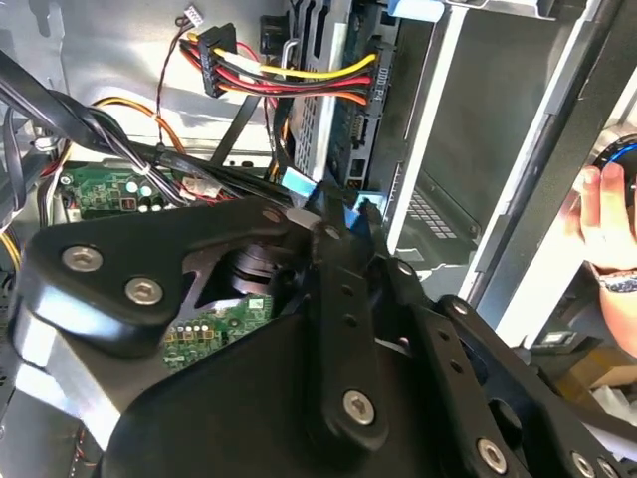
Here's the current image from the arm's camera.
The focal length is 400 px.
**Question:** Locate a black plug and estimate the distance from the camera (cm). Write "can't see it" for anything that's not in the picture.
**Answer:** <379, 82>, 13.3 centimeters

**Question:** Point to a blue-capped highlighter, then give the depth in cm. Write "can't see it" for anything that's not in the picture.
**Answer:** can't see it

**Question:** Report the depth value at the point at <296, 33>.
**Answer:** 20.9 centimeters

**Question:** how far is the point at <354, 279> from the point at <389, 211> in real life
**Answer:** 8.6 centimeters

